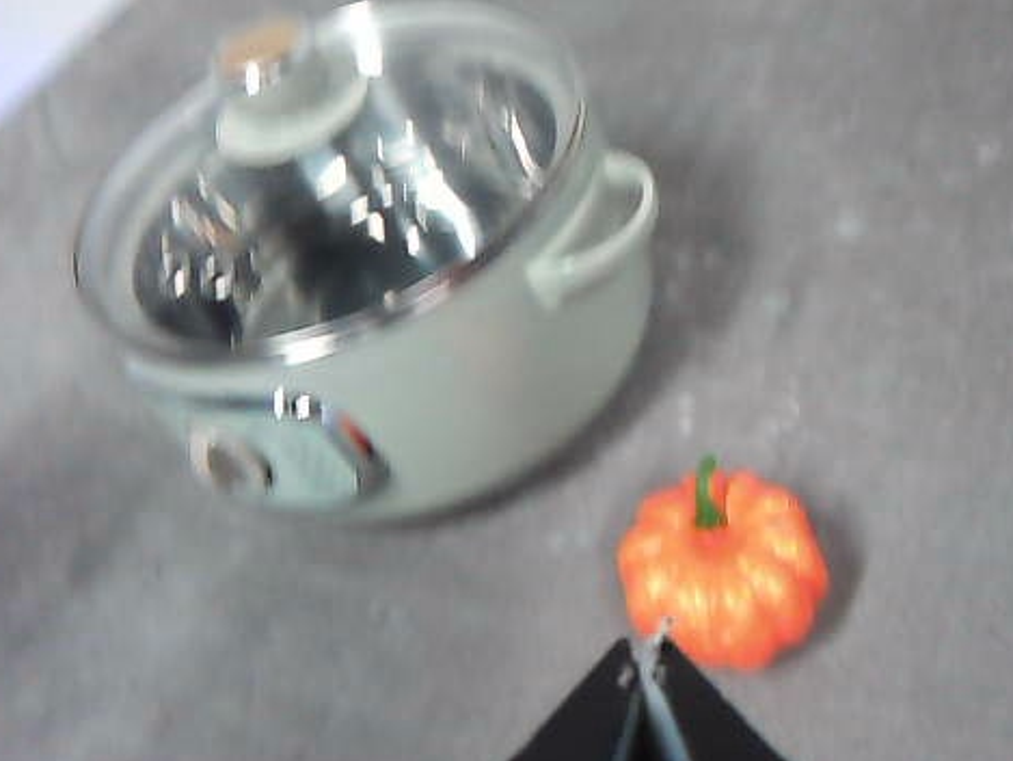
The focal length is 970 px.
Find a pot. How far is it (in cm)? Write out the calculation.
Position in the image: (400, 424)
Edge pixels: (158, 415), (587, 102)
Apparent size = √((587 − 158)² + (415 − 102)²) = 531 px
Physical size ≈ 22.4 cm
Depth = focal length × physical size / apparent size = 970 × 22.4 / 531 = 40.9 cm
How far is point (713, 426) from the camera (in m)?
0.473
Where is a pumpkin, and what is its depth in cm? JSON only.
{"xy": [724, 565], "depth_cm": 36.7}
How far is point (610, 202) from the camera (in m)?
0.415
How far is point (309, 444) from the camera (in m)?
0.394
